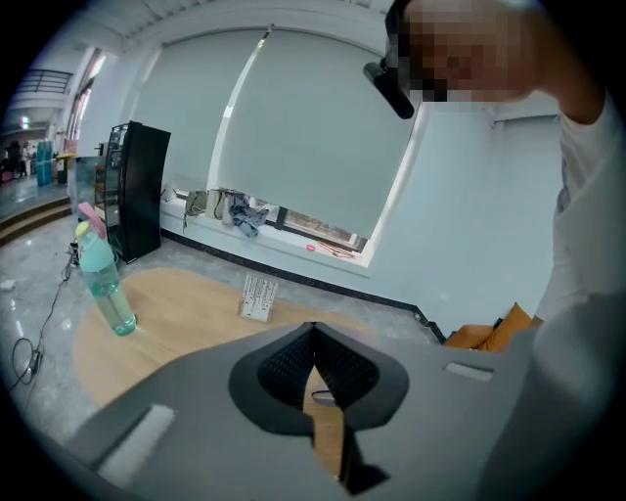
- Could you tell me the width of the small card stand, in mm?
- 96 mm
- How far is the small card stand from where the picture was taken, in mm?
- 407 mm
